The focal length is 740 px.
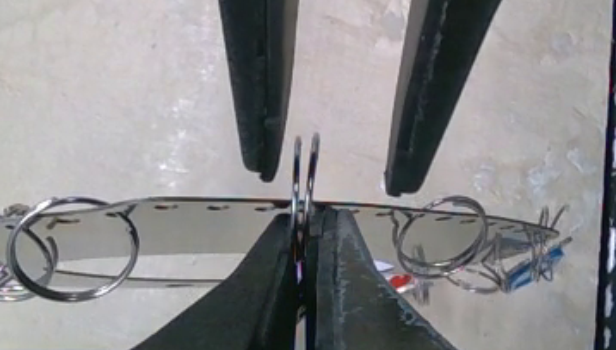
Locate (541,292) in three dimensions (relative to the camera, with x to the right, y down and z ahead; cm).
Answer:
(9.9, 4.9, 31.4)

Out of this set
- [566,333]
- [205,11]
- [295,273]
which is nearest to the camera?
[295,273]

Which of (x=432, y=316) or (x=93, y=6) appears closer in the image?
(x=432, y=316)

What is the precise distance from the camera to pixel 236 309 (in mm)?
100

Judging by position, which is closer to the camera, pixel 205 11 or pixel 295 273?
pixel 295 273

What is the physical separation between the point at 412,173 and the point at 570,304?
22.5 centimetres

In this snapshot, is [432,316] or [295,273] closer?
[295,273]

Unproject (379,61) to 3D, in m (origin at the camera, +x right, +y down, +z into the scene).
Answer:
(0.035, -0.055, 0.354)

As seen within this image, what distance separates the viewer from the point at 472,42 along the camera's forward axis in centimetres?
9.4

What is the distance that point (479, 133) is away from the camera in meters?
0.337

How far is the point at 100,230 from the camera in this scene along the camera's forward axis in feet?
0.458

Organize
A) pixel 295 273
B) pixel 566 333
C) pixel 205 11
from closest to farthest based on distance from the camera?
pixel 295 273 → pixel 566 333 → pixel 205 11

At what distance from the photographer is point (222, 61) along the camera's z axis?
0.368m

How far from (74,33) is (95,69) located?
26mm

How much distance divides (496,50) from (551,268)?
0.106 meters

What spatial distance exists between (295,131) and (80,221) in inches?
8.64

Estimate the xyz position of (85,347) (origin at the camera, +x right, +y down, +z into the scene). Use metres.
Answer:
(-0.098, 0.075, 0.342)

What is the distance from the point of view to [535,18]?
34.6 cm

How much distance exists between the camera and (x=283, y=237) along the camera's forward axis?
13.4cm

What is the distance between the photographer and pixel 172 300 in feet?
1.118

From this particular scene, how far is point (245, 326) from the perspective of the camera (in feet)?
0.310

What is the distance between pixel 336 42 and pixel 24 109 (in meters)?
0.161

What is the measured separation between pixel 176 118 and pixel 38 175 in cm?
7.2
